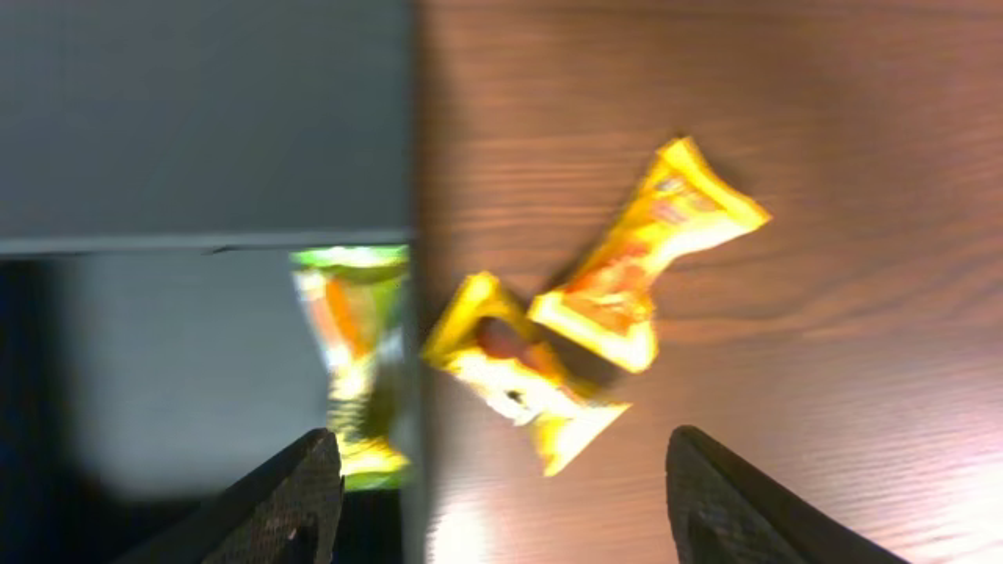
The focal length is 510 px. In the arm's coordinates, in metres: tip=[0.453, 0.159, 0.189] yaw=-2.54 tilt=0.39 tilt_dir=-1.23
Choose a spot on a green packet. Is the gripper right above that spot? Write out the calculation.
Green packet: at (350, 276)
Going straight down, the gripper lands at: (463, 325)
Gap right in the picture ≈ -0.059 m
Gap up in the picture ≈ 0.027 m
Picture right, in the arm's axes = (cos(yaw), sin(yaw)) = (cos(-2.54), sin(-2.54)) = (-0.824, -0.566)
Picture up, in the arm's axes = (-sin(yaw), cos(yaw)) = (0.566, -0.824)
Move = gap right × picture right + gap up × picture up = -0.059 × (-0.824, -0.566) + 0.027 × (0.566, -0.824) = (0.064, 0.011) m
Target = tip + move = (0.453, 0.159) + (0.064, 0.011) = (0.517, 0.170) m
Length of the move = √(0.064² + 0.011²) = 0.065 m
Lined up (within 0.02 m)? 0.065 ≥ 0.02, so no
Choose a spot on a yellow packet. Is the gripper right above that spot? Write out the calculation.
Yellow packet: at (687, 212)
Going straight down, the gripper lands at: (463, 325)
Gap right in the picture ≈ 0.115 m
Gap up in the picture ≈ 0.061 m
Picture right, in the arm's axes = (cos(yaw), sin(yaw)) = (cos(-2.54), sin(-2.54)) = (-0.824, -0.566)
Picture up, in the arm's axes = (-sin(yaw), cos(yaw)) = (0.566, -0.824)
Move = gap right × picture right + gap up × picture up = 0.115 × (-0.824, -0.566) + 0.061 × (0.566, -0.824) = (-0.060, -0.115) m
Target = tip + move = (0.453, 0.159) + (-0.060, -0.115) = (0.393, 0.044) m
Length of the move = √((-0.060)² + (-0.115)²) = 0.130 m
Lined up (within 0.02 m)? 0.130 ≥ 0.02, so no
